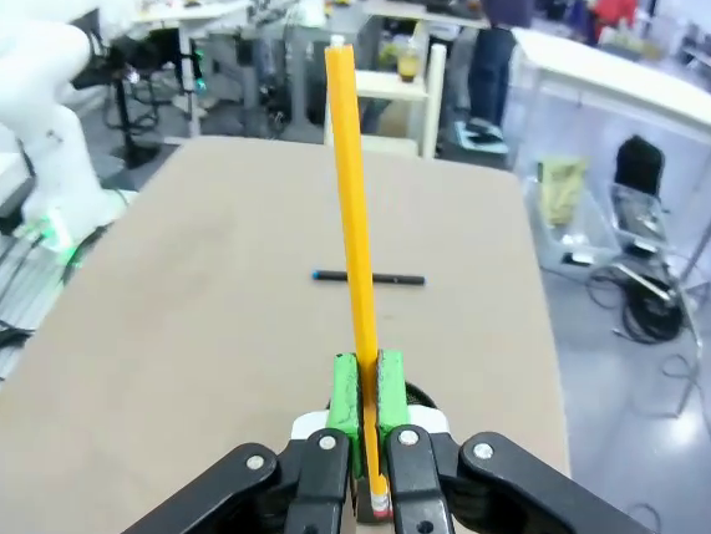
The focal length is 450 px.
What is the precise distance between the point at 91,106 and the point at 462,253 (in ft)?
10.884

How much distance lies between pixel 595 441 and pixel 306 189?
50.21 inches

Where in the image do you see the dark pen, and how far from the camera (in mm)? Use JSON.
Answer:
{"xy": [395, 279], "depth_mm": 525}

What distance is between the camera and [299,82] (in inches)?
85.05

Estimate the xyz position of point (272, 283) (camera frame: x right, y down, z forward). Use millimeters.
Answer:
(-97, 18, 519)

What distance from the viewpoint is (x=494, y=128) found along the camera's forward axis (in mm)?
1891

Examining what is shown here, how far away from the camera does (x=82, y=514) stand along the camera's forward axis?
0.981 ft

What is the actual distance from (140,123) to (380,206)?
237.1cm

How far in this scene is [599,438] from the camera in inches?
50.88

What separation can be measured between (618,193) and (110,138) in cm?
305.5

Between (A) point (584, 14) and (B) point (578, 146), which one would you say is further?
(A) point (584, 14)

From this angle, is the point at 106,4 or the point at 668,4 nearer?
the point at 106,4

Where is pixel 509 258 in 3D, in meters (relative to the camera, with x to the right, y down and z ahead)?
(0.203, -0.012, 0.573)

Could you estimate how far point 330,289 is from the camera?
1.696 feet

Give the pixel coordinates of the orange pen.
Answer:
[353,212]

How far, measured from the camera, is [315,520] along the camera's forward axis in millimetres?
78

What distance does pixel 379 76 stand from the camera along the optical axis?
1.670 meters

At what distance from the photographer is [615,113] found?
11.748 feet

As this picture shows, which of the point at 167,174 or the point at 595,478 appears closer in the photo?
the point at 167,174
